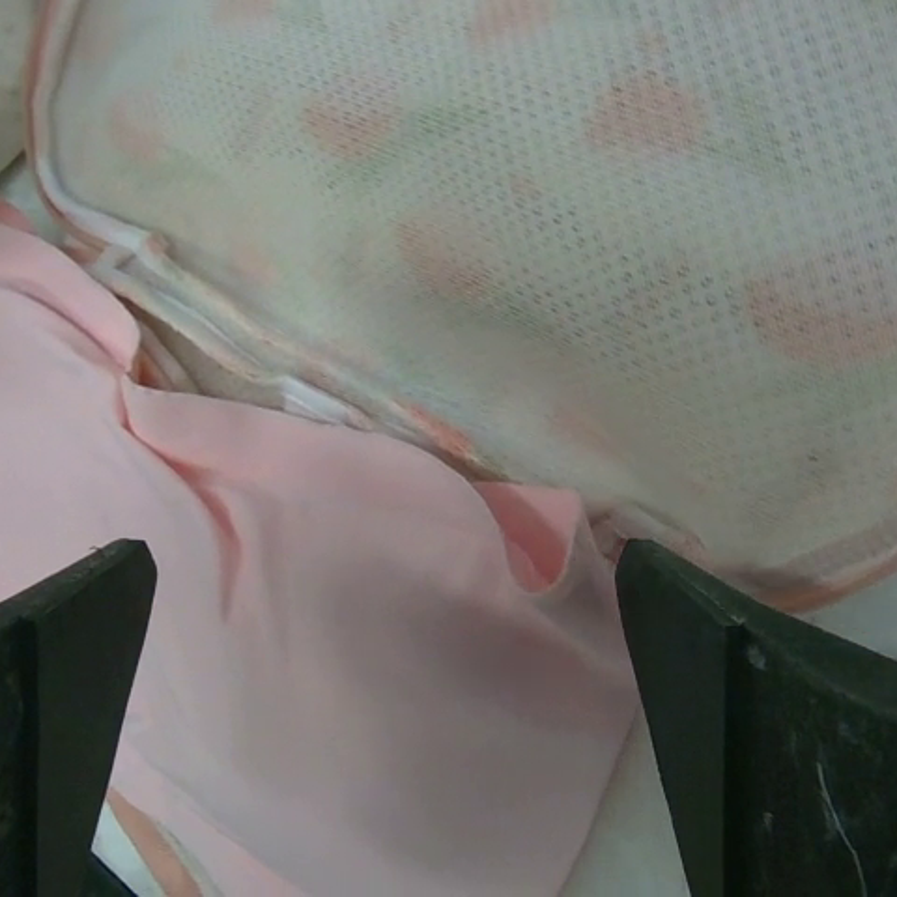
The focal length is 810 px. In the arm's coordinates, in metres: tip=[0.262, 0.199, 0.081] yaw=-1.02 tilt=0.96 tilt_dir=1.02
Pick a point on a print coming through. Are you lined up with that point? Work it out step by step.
Print coming through: pixel (647, 114)
Spot straight below the gripper: (490, 524)
Offset right in the image ≈ 0.036 m
Offset up in the image ≈ 0.086 m
Image right, in the arm's axes = (cos(yaw), sin(yaw)) = (cos(-1.02), sin(-1.02)) = (0.523, -0.852)
Image up, in the arm's axes = (-sin(yaw), cos(yaw)) = (0.852, 0.523)
Move = offset right · image right + offset up · image up = 0.036 · (0.523, -0.852) + 0.086 · (0.852, 0.523) = (0.092, 0.014) m
New position = tip + move = (0.262, 0.199) + (0.092, 0.014) = (0.354, 0.213) m
Length of the move = √(0.092² + 0.014²) = 0.093 m
Lined up (within 0.02 m)? 0.093 ≥ 0.02, so no
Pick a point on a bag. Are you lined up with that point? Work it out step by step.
Bag: pixel (236, 169)
Spot straight below the gripper: (490, 524)
Offset right in the image ≈ -0.085 m
Offset up in the image ≈ 0.097 m
Image right, in the arm's axes = (cos(yaw), sin(yaw)) = (cos(-1.02), sin(-1.02)) = (0.523, -0.852)
Image up, in the arm's axes = (-sin(yaw), cos(yaw)) = (0.852, 0.523)
Move = offset right · image right + offset up · image up = -0.085 · (0.523, -0.852) + 0.097 · (0.852, 0.523) = (0.038, 0.123) m
New position = tip + move = (0.262, 0.199) + (0.038, 0.123) = (0.300, 0.322) m
Length of the move = √(0.038² + 0.123²) = 0.129 m
Lined up (within 0.02 m)? 0.129 ≥ 0.02, so no
